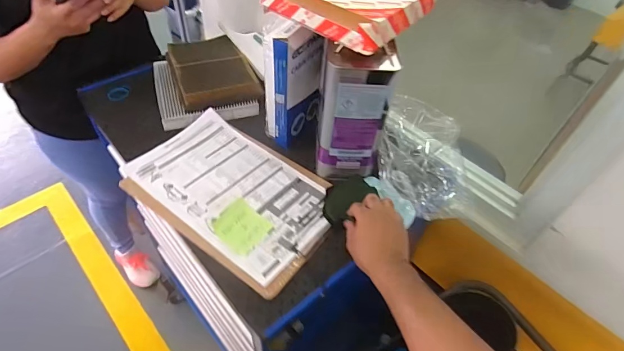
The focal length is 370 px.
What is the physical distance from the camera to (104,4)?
0.696 m

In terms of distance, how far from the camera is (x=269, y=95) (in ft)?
2.179

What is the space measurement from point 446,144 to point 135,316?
59.35 inches

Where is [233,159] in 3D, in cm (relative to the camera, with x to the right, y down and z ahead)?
(-14.9, -3.0, 69.3)

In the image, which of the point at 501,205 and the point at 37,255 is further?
the point at 37,255

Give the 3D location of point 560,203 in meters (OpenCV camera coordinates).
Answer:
(0.423, 0.047, 0.625)

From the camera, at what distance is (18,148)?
6.423 feet

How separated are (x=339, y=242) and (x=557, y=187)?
0.385m

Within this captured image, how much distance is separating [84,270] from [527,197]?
174.2 centimetres

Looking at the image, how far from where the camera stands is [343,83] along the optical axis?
1.737 feet

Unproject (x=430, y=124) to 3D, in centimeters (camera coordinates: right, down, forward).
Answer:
(22.8, -9.9, 70.8)

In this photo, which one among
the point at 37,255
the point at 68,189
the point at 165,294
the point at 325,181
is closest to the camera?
the point at 325,181

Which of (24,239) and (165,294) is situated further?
(24,239)

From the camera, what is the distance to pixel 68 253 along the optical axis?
161.9 centimetres

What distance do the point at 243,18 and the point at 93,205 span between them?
831mm

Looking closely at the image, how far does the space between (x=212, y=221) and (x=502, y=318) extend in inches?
19.34

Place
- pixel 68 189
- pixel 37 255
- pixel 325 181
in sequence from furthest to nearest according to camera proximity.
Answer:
pixel 68 189
pixel 37 255
pixel 325 181

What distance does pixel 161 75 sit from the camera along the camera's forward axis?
83.7 centimetres

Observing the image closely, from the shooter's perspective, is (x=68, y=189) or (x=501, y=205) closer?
(x=501, y=205)

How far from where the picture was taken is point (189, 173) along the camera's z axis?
2.168 ft

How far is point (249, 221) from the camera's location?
0.597 m

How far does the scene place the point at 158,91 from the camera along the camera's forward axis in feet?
2.633

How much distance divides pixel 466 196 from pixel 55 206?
1828mm
